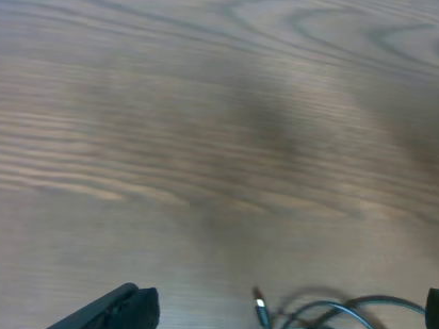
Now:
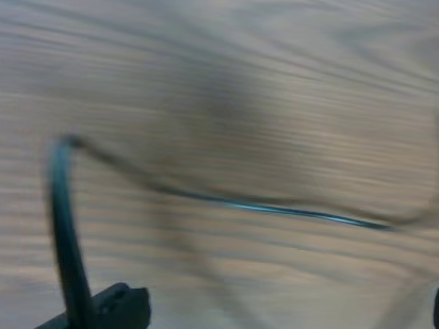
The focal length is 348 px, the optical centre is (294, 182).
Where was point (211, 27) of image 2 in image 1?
[265, 28]
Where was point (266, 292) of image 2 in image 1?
[303, 221]
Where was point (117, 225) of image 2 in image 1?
[196, 165]
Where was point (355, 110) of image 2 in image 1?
[378, 91]
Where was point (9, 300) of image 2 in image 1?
[126, 208]
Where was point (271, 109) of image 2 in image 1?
[310, 88]
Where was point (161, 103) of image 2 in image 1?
[228, 83]
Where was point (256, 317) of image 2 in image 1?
[294, 238]
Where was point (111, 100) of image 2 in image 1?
[193, 80]
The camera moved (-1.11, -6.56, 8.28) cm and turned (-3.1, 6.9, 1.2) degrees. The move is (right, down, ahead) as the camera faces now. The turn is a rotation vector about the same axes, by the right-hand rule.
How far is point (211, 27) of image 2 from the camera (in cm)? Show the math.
Same point in image 1: (265, 28)
Lens distortion: small
With the camera's turn undone = (265, 28) rotated by (3.1, -6.9, -1.2) degrees = (217, 3)
Shift in y = 3 - 27 = -24 px
Pixels from centre = 3 - 182 = -179 px
Depth = (focal length * move down - pixels from centre * move ahead) / shift = (348 * (-6.56) - (-179) * 8.28) / (-24) = (-2282.88 - (-1482.12)) / (-24) = -800.76 / (-24) = 33.4 cm
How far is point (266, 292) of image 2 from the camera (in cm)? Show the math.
Same point in image 1: (303, 221)
Lens distortion: small
With the camera's turn undone = (303, 221) rotated by (3.1, -6.9, -1.2) degrees = (262, 202)
Shift in y = 202 - 292 = -90 px
Pixels from centre = 202 - 182 = 20 px
Depth = (focal length * move down - pixels from centre * move ahead) / shift = (348 * (-6.56) - 20 * 8.28) / (-90) = (-2282.88 - 165.6) / (-90) = -2448.48 / (-90) = 27.2 cm
